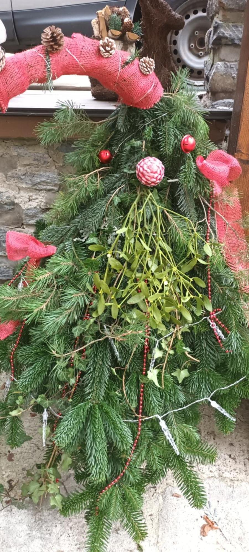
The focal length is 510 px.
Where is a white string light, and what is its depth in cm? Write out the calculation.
Location: (183, 408)
Endpoints: (125, 421), (244, 378)
Apparent size = sqrt((244 - 125)**2 + (421 - 378)**2) = 127 px
True size ~ 29.8 cm
Depth = focal length * true size / apparent size = 510 * 29.8 / 127 = 119.7 cm
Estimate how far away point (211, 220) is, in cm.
130.0
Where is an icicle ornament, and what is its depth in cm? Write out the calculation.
Location: (168, 434)
Endpoints: (158, 415), (178, 455)
Apparent size = sqrt((178 - 158)**2 + (455 - 415)**2) = 45 px
True size ~ 10.4 cm
Depth = focal length * true size / apparent size = 510 * 10.4 / 45 = 117.9 cm
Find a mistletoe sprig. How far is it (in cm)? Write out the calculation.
Location: (151, 267)
Endpoints: (139, 189), (160, 329)
Apparent size = sqrt((160 - 139)**2 + (329 - 189)**2) = 142 px
True size ~ 32.9 cm
Depth = focal length * true size / apparent size = 510 * 32.9 / 142 = 118.2 cm
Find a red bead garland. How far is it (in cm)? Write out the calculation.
Location: (139, 426)
Endpoints: (97, 512), (147, 325)
Apparent size = sqrt((147 - 97)**2 + (512 - 325)**2) = 194 px
True size ~ 46.0 cm
Depth = focal length * true size / apparent size = 510 * 46.0 / 194 = 120.9 cm
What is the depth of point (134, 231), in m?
1.19
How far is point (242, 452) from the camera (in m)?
1.50
